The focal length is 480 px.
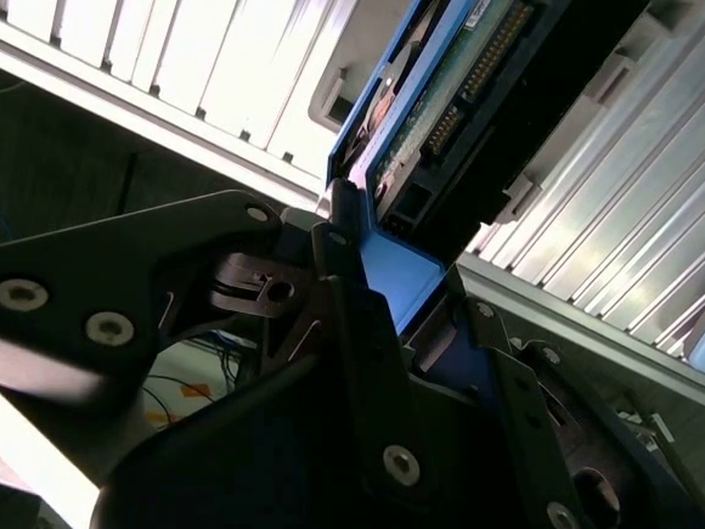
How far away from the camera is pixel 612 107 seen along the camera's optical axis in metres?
0.40

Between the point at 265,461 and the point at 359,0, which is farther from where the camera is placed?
the point at 359,0

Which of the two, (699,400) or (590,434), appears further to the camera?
(699,400)

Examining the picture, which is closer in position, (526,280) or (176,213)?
(176,213)

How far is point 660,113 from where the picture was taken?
39.8 cm

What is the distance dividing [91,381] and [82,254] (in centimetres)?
2.4

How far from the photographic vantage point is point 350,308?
0.09 meters

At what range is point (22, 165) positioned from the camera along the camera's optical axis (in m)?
1.29

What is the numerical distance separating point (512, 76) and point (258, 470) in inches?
3.99

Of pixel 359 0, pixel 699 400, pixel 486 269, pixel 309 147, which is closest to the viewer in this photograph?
pixel 359 0

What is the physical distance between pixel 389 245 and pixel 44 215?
1530 mm

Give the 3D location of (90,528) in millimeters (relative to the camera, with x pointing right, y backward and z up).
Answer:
(-30, -53, -30)

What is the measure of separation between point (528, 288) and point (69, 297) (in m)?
0.47

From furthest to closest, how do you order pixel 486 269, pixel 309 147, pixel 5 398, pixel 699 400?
pixel 699 400, pixel 486 269, pixel 309 147, pixel 5 398

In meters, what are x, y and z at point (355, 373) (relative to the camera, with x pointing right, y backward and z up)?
(0.000, -0.078, -0.018)

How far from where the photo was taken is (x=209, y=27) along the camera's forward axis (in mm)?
369

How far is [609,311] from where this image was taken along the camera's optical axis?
1.638ft

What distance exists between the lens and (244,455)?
0.06 meters

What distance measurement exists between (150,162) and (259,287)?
1.31m

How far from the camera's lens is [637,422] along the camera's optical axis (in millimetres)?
1630

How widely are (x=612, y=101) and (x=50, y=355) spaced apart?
1.327 feet

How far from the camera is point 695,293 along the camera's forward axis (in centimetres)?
48.7

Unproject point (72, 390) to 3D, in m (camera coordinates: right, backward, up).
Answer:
(-0.039, -0.065, -0.017)
